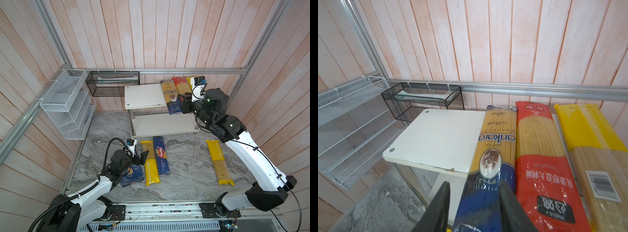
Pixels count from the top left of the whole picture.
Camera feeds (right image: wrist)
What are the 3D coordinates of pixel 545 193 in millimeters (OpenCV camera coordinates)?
(95, 96, 173)

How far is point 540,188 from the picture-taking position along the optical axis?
178 millimetres

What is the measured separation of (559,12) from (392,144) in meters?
0.539

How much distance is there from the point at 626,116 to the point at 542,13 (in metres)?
0.382

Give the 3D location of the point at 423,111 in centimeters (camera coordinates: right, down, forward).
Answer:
(-17.1, -1.5, 44.7)

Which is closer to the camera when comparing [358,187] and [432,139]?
[432,139]

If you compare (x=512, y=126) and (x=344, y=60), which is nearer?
(x=512, y=126)

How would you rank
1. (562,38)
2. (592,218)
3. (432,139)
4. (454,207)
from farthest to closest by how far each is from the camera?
(454,207), (562,38), (432,139), (592,218)

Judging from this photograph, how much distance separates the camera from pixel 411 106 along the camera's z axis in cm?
69.5

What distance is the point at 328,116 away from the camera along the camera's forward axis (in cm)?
43.9

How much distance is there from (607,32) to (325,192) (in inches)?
43.00

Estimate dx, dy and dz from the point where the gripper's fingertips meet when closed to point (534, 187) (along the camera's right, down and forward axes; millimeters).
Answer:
(87, 44, 86)

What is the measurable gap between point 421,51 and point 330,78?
14.57 inches

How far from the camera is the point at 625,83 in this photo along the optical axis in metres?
0.355

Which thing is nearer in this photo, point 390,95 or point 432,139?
point 432,139

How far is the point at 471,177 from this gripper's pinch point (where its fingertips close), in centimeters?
12.8

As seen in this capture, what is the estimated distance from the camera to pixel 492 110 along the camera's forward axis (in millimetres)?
353

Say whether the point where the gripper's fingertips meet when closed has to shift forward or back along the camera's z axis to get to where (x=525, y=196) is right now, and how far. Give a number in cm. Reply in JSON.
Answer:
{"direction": "forward", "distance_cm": 8.3}

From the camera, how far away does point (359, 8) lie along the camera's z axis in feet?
1.752

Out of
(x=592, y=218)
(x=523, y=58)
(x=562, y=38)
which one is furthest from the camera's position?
(x=523, y=58)

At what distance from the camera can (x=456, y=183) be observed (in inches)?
20.95

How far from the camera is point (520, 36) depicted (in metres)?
0.391

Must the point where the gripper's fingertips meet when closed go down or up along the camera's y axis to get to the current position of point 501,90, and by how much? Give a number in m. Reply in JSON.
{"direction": "up", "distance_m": 0.135}

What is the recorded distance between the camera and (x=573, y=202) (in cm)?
16.7

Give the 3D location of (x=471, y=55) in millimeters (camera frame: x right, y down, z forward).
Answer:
(-7, -210, 480)

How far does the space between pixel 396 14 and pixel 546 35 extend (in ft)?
1.757

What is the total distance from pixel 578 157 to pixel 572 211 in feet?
0.299
